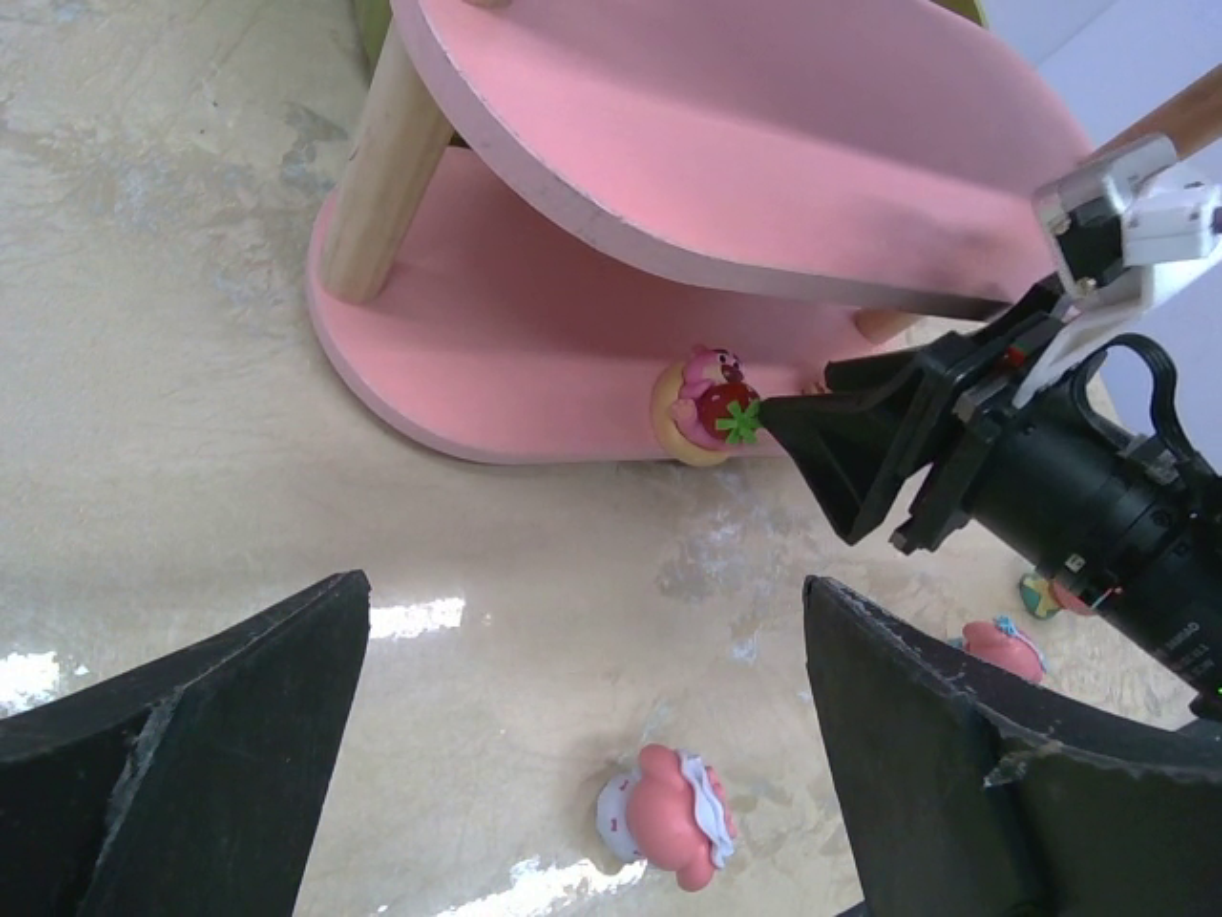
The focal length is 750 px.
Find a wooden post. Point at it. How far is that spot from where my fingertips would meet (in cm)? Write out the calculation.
Where the fingertips would meet: at (581, 588), depth ≈ 14.8 cm
Wooden post: at (405, 132), depth ≈ 24.6 cm
Forward = object depth − fingertip depth = 24.6 − 14.8 = 9.8 cm
Right of the fingertips ≈ -6.4 cm
Down from the fingertips ≈ -13.5 cm
Straight-line distance = √(forward² + right² + down²) = √(9.8² + (-6.4)² + (-13.5)²) = 17.9 cm
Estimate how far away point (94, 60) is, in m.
0.345
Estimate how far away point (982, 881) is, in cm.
7.5
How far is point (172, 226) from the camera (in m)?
0.336
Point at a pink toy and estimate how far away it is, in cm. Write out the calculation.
Pixel: (995, 640)
Edges: (966, 626), (1043, 660)
Apparent size = √((1043 − 966)² + (660 − 626)²) = 84 px
Real size ≈ 5.0 cm
Distance = focal length × real size / apparent size = 750 × 5.0 / 84 = 44.6 cm
